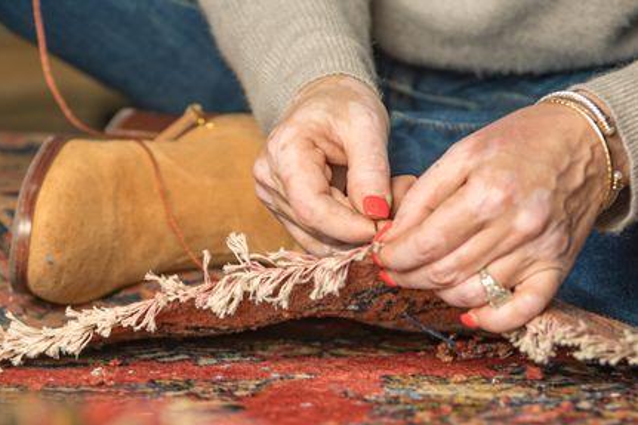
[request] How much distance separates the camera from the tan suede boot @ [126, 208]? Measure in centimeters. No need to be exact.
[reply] 112 centimeters
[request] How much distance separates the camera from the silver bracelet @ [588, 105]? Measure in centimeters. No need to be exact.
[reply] 93 centimeters
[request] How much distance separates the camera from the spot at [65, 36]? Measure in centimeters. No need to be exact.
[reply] 134 centimeters
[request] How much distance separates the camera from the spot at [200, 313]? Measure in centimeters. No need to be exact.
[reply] 98 centimeters
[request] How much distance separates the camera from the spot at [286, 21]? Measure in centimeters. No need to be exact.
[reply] 110 centimeters
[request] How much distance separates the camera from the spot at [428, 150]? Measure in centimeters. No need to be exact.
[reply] 111 centimeters
